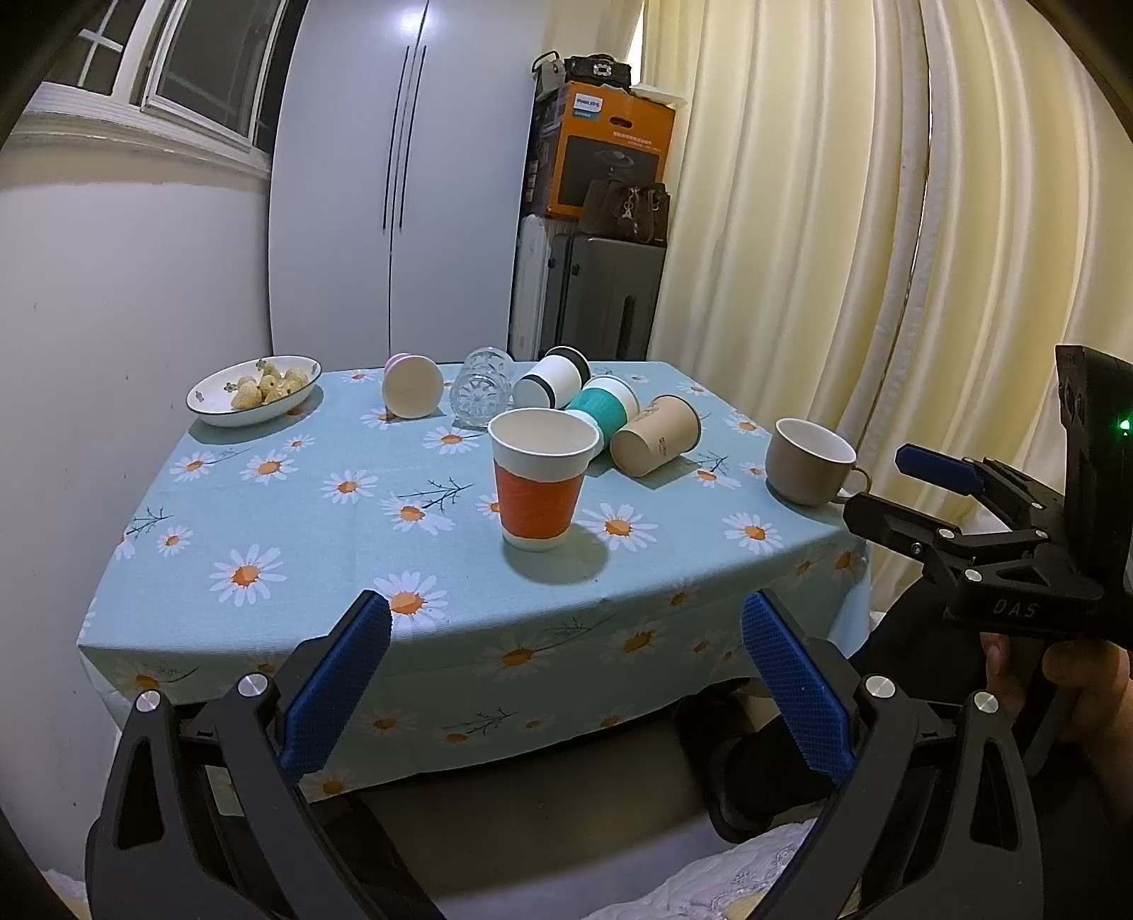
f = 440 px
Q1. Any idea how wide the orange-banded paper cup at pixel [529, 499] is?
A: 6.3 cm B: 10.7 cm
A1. A

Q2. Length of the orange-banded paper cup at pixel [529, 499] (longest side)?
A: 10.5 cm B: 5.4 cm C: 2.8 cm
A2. A

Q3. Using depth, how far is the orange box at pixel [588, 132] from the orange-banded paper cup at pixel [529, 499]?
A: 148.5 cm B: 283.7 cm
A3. A

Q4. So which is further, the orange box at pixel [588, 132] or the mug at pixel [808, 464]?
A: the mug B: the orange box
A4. B

